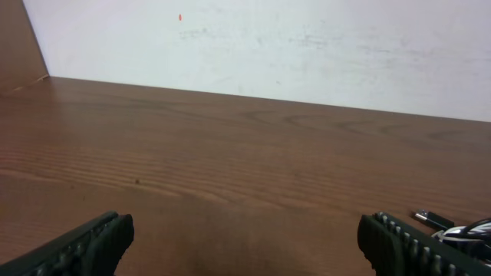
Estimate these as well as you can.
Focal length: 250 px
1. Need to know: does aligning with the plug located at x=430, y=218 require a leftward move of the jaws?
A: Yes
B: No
B
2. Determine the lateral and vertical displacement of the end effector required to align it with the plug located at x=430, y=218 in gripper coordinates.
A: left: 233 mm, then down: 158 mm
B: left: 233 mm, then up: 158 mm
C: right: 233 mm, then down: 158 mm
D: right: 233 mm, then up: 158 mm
C
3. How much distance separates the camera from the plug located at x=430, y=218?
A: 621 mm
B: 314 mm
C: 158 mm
B
